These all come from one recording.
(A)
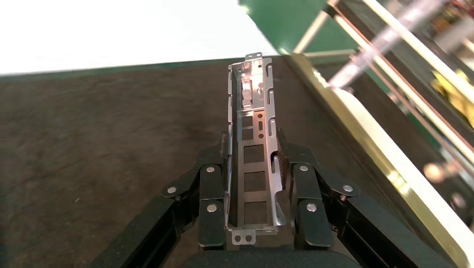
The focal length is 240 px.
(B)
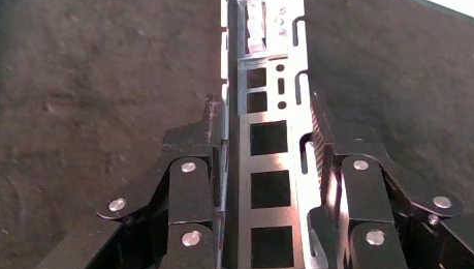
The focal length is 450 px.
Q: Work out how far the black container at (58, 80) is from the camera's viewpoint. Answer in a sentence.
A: From the lens, the black container at (58, 80) is about 15.7 cm away.
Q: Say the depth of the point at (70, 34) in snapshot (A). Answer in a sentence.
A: Relative to the camera, the point at (70, 34) in snapshot (A) sits at a depth of 32.0 cm.
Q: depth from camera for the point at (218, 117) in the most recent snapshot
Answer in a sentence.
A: The point at (218, 117) in the most recent snapshot appears at a camera distance of 14.8 cm.
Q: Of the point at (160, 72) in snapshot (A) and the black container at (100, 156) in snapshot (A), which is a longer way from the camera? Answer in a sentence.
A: For the point at (160, 72) in snapshot (A) versus the black container at (100, 156) in snapshot (A), the deeper object is the point at (160, 72) in snapshot (A).
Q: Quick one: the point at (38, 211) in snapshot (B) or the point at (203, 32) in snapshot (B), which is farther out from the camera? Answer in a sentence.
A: Between the point at (203, 32) in snapshot (B) and the point at (38, 211) in snapshot (B), the greater distance from the camera belongs to the point at (203, 32) in snapshot (B).
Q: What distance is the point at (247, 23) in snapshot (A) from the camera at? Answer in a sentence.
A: The z-distance from the camera to the point at (247, 23) in snapshot (A) is 66.0 cm.
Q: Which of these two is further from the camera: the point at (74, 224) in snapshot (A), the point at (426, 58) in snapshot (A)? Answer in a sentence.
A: Depth comparison of the point at (74, 224) in snapshot (A) and the point at (426, 58) in snapshot (A): the farther is the point at (426, 58) in snapshot (A).
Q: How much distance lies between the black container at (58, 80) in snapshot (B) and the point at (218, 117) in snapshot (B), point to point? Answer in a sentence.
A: A straight line from the black container at (58, 80) in snapshot (B) to the point at (218, 117) in snapshot (B) would be 5.9 cm long.
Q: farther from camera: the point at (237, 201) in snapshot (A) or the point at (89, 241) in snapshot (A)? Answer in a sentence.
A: Of the point at (237, 201) in snapshot (A) and the point at (89, 241) in snapshot (A), the more remote from the camera is the point at (89, 241) in snapshot (A).
